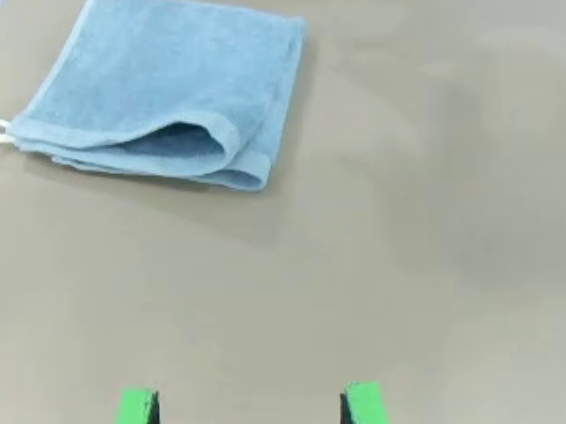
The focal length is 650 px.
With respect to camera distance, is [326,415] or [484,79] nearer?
[326,415]

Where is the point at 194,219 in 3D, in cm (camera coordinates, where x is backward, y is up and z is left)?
(-40.9, -0.4, 5.6)

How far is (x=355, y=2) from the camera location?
0.552 meters

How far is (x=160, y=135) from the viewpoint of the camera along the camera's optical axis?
444 mm

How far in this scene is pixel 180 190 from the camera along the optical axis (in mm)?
422

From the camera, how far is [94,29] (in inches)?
20.32

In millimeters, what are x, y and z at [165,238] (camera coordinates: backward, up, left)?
(-399, -16, 73)

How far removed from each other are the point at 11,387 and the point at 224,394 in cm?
12.2

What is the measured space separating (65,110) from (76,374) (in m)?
0.210

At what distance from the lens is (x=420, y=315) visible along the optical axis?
0.375 metres

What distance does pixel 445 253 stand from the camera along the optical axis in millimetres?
402

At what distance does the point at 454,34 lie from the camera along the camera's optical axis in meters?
0.534

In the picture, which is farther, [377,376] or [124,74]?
[124,74]

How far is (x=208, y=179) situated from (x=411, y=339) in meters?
0.166

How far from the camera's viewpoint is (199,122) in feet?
1.399

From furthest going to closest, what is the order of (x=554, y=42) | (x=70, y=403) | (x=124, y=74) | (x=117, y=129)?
1. (x=554, y=42)
2. (x=124, y=74)
3. (x=117, y=129)
4. (x=70, y=403)

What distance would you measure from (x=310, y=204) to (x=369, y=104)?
0.344 ft

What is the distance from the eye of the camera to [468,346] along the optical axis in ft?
1.197

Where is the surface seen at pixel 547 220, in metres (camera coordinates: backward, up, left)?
(-0.422, -0.004, -0.182)

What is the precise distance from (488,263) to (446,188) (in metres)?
0.062

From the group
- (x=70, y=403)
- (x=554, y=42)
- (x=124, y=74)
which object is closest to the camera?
(x=70, y=403)

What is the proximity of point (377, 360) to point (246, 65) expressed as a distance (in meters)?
0.254

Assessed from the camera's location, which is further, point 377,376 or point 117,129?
point 117,129
